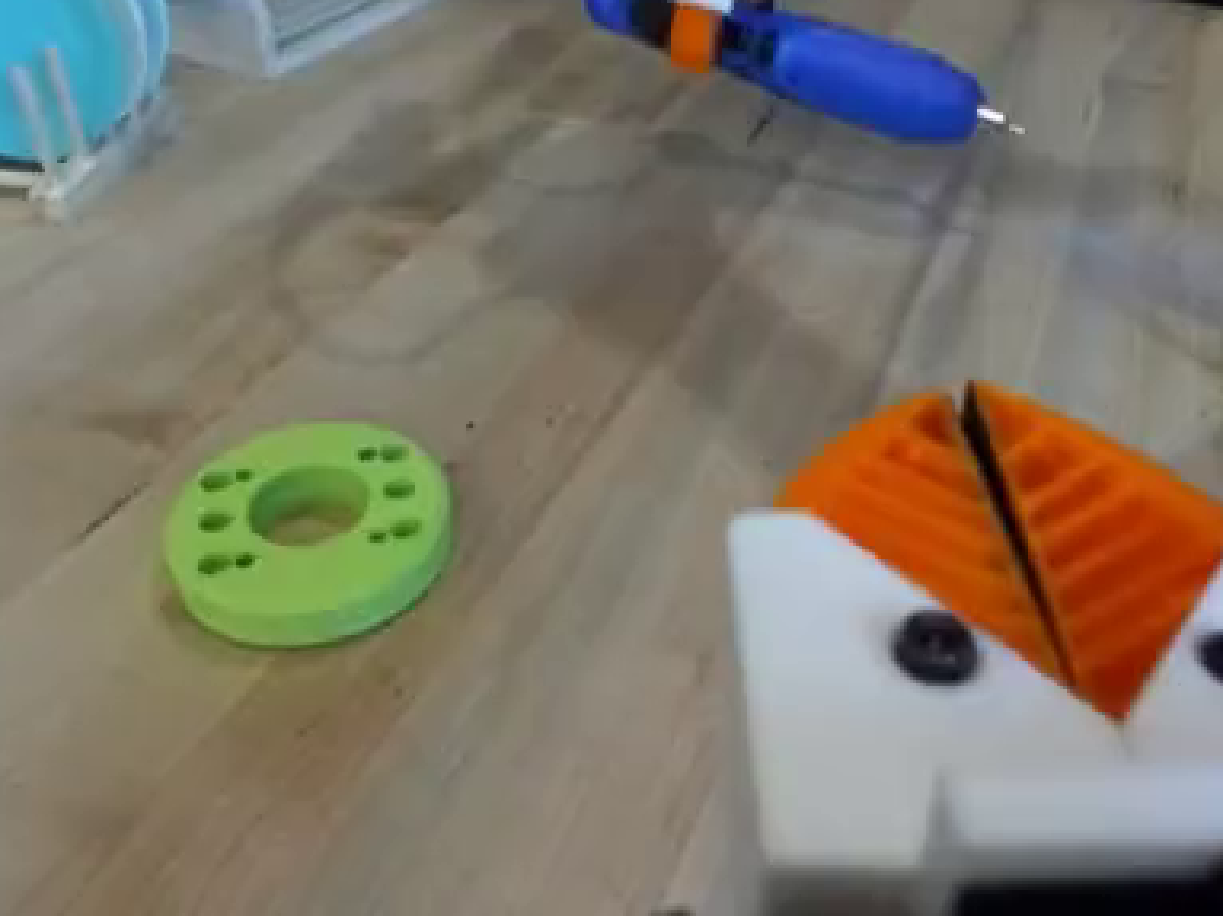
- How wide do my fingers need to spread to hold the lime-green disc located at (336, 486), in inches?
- about 3.5 in
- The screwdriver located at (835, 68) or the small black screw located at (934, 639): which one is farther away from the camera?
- the screwdriver
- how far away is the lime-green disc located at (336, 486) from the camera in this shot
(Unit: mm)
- about 399 mm
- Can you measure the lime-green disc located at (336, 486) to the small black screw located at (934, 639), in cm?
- about 31.9 cm
